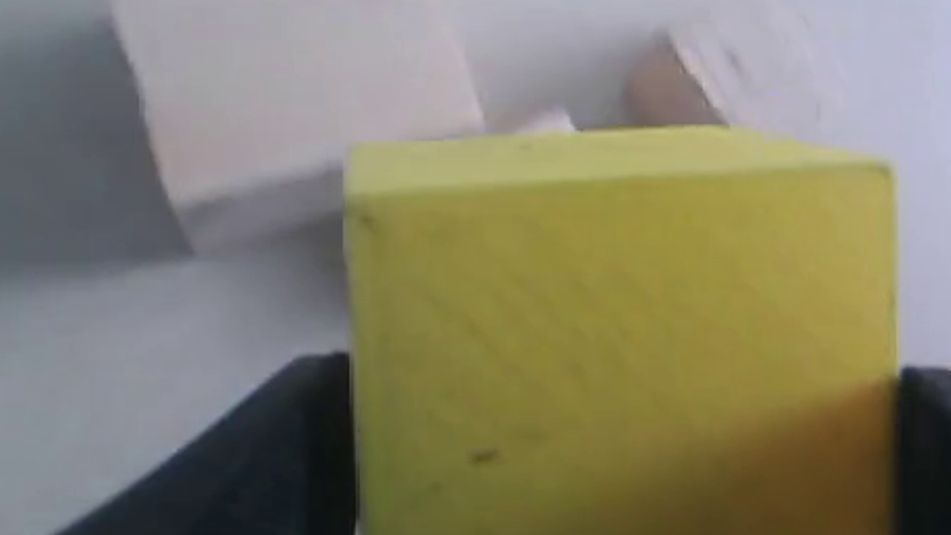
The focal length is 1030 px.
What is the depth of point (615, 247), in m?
0.11
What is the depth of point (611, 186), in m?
0.11
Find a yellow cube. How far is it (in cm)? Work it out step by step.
Position in the image: (625, 333)
Opposite edges: (357, 426), (890, 417)
Apparent span = sqrt((890 - 357)**2 + (426 - 417)**2) = 533 px
True span ~ 5.7 cm
Distance = focal length * true span / apparent span = 1030 * 5.7 / 533 = 11.0 cm
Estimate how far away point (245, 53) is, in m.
0.26
